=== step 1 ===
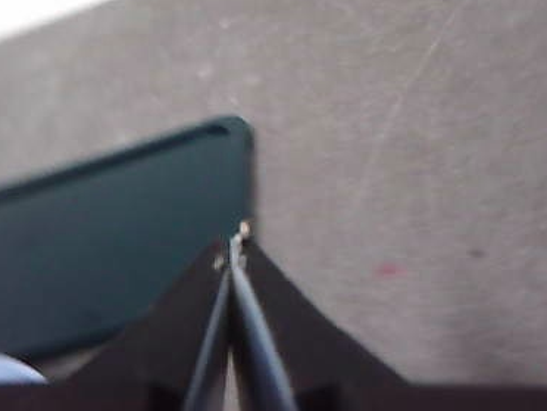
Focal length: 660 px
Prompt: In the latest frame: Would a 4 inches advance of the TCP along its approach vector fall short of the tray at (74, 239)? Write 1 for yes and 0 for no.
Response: 1

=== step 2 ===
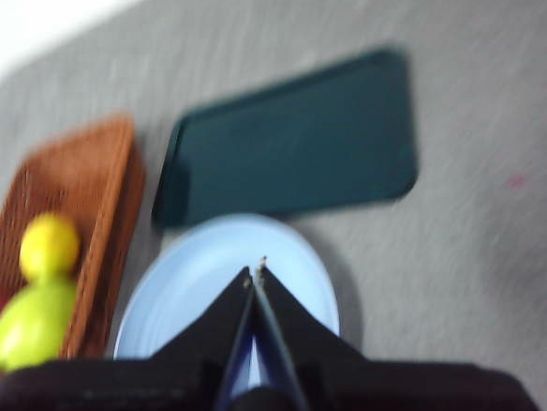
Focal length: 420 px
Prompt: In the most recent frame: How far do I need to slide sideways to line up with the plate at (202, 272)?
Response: left 1.9 inches

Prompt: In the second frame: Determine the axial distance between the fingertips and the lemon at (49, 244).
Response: 11.4 inches

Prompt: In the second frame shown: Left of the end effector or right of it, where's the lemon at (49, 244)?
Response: left

